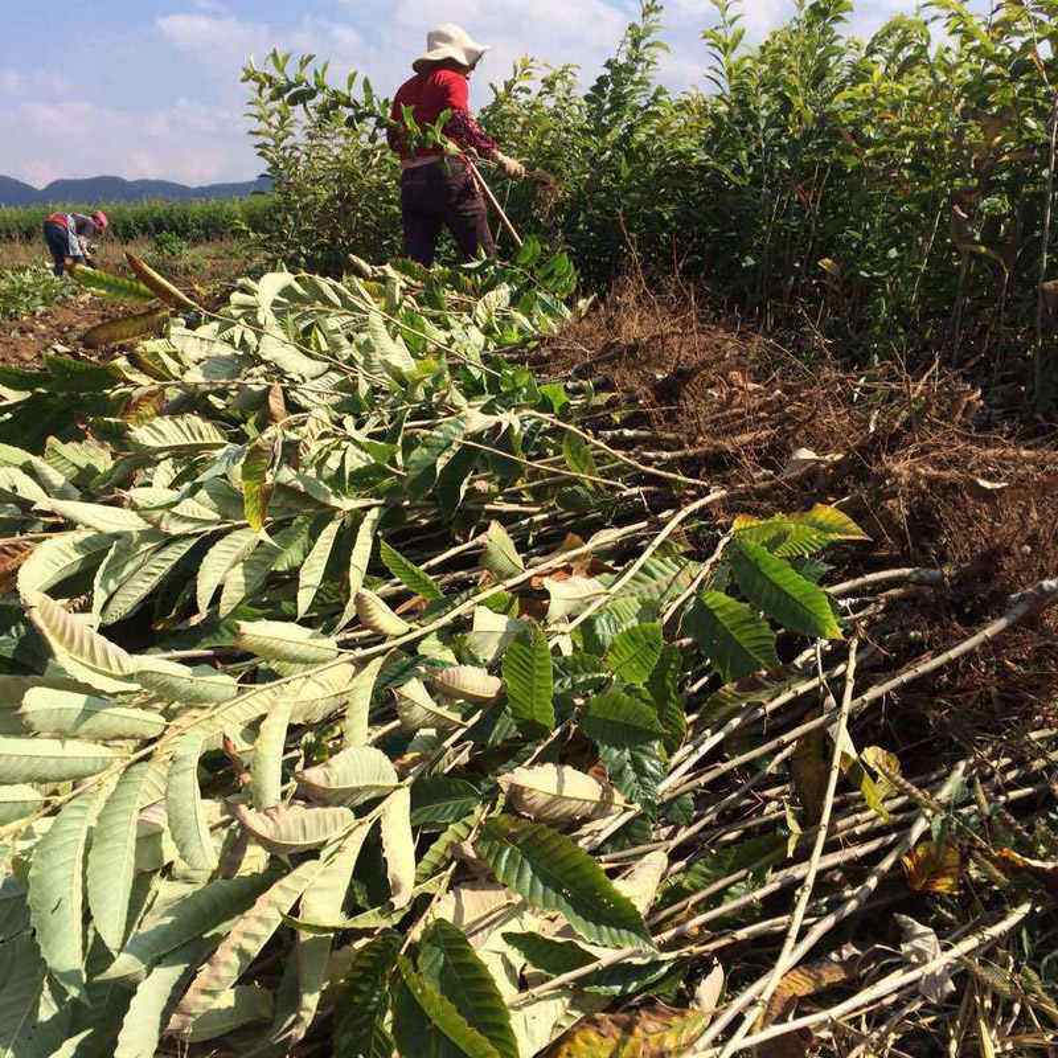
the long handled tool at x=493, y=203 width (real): 0.04 m.
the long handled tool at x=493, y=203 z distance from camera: 4.96 m.
